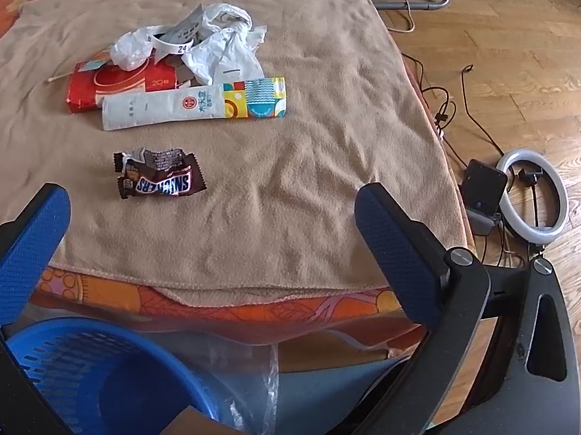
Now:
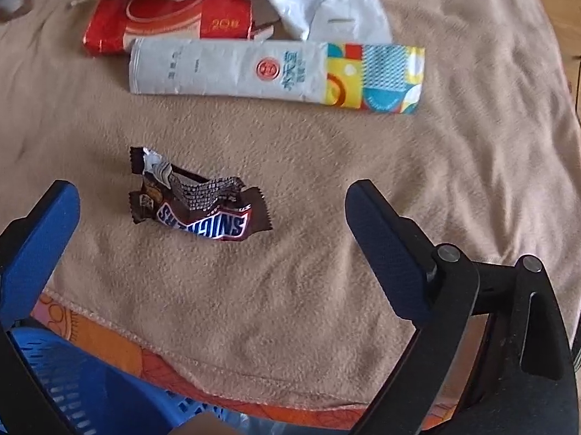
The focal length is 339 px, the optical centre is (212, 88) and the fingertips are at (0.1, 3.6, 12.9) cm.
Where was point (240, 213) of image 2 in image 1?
[185, 172]
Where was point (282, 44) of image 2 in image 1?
[196, 88]
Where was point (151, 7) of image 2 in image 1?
[111, 77]
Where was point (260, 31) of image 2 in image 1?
[182, 83]
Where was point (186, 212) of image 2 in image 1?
[155, 173]
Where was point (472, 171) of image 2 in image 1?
[330, 140]
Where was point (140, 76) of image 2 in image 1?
[110, 118]
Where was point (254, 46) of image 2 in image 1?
[179, 91]
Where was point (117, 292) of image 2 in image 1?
[114, 249]
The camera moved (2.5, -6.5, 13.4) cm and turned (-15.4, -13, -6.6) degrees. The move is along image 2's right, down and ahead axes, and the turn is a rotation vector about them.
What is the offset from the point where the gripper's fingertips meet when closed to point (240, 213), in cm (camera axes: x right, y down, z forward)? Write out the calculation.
In image 1: (185, 172)
Lens distortion: small
Corrected for the turn = (185, 172) rotated by (15.4, 13, 6.6) degrees = (258, 80)
Parallax in y = 80 - 213 = -133 px
Pixels from centre = 80 - 88 = -8 px
Depth = (focal length * move down - pixels from centre * move ahead) / parallax = (339 * (-6.5) - (-8) * 13.4) / (-133) = (-2203.5 - (-107.2)) / (-133) = -2096.3 / (-133) = 15.8 cm
Right of the camera: about 1.4 cm
Down from the camera: about 6.1 cm
Offset = (right, down, depth) - fingertips = (1.4, 6.1, 15.8) - (0.1, 3.6, 12.9) = (1.3, 2.5, 2.9) cm
Is that point where the fingertips would close? no
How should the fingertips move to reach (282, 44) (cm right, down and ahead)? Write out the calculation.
In image 1: (196, 88)
Lens distortion: small
Corrected for the turn = (196, 88) rotated by (15.4, 13, 6.6) degrees = (280, -4)
Parallax in y = -4 - 44 = -48 px
Pixels from centre = -4 - 88 = -92 px
Depth = (focal length * move down - pixels from centre * move ahead) / parallax = (339 * (-6.5) - (-92) * 13.4) / (-48) = (-2203.5 - (-1232.8)) / (-48) = -970.7 / (-48) = 20.2 cm
Right of the camera = (x - centre x) * depth / focal length = (282 - 212) * 20.2 / 339 = 4.2 cm
Down from the camera = (y - centre y) * depth / focal length = (44 - 88) * 20.2 / 339 = -2.6 cm
Offset = (right, down, depth) - fingertips = (4.2, -2.6, 20.2) - (0.1, 3.6, 12.9) = (4.1, -6.2, 7.3) cm
Is that point where the fingertips would close? no
